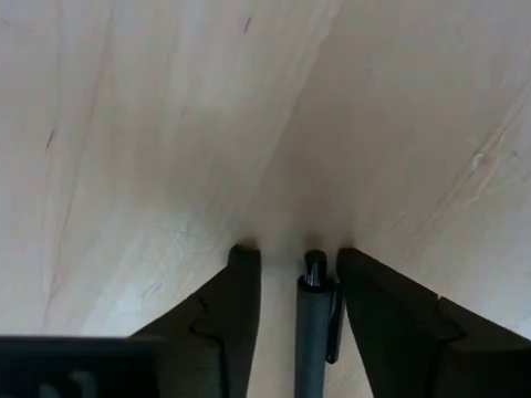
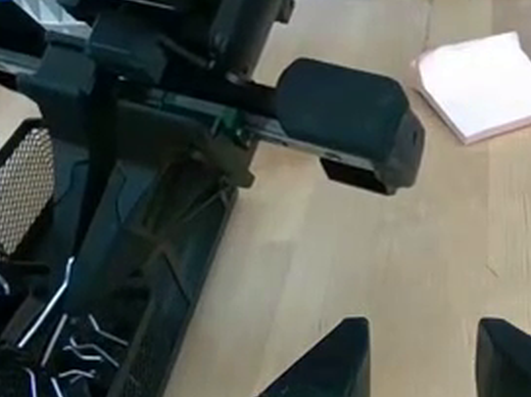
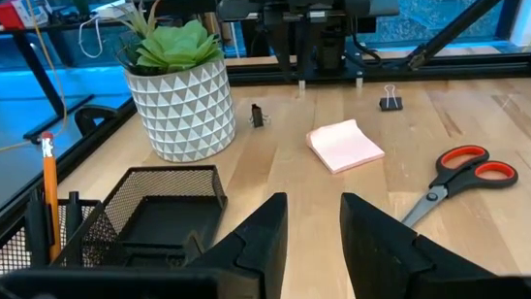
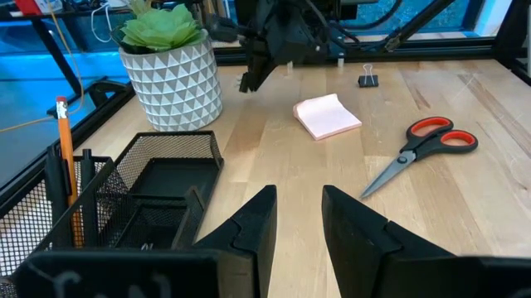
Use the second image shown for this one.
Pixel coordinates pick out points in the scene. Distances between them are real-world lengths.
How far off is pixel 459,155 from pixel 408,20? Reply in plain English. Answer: Estimated: 172 millimeters.
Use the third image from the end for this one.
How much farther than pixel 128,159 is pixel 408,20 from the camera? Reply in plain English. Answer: Approximately 245 millimeters.
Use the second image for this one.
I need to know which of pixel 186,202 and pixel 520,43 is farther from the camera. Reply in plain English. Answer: Probably pixel 520,43.
